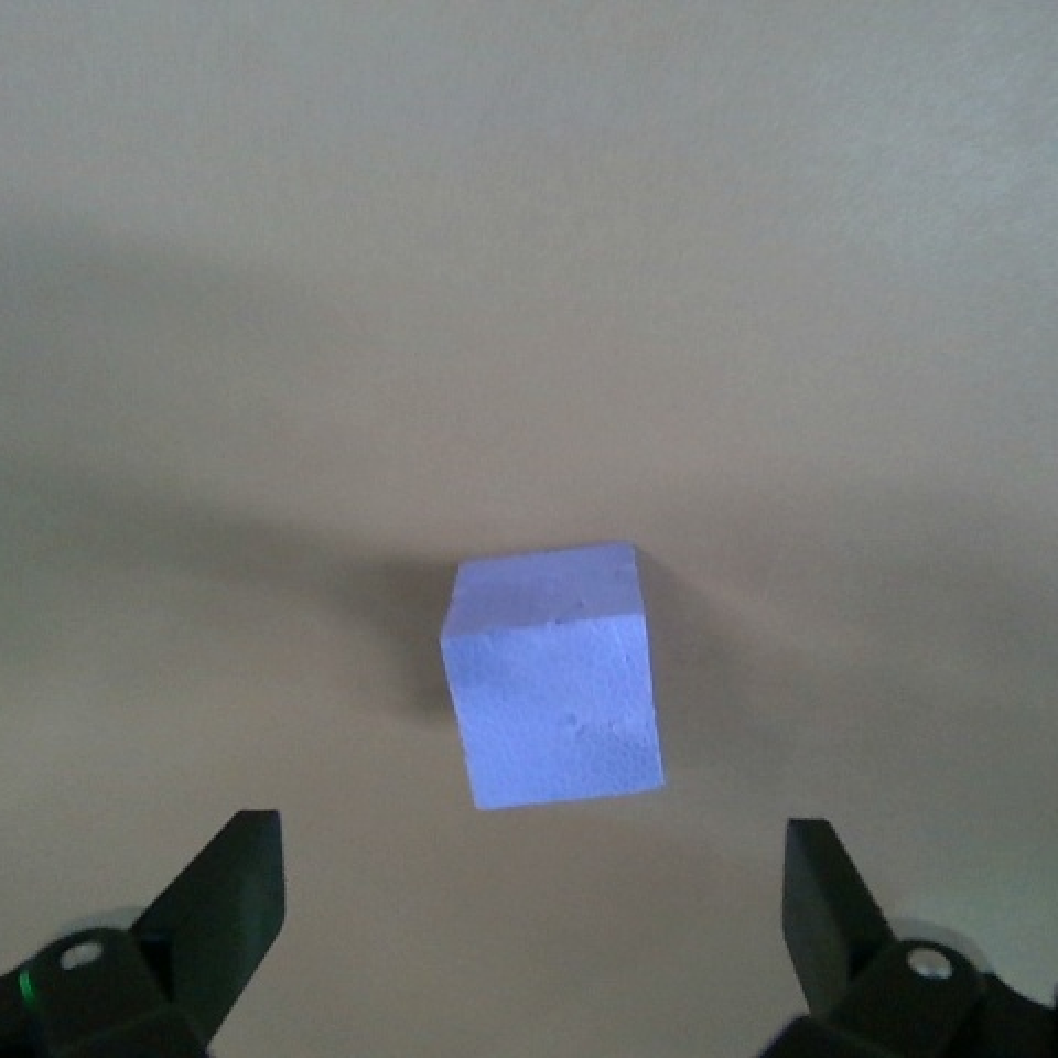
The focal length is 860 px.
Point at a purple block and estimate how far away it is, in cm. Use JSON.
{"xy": [545, 644], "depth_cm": 23.9}
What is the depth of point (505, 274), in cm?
26.1
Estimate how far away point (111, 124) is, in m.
0.242
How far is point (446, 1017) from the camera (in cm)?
37.1
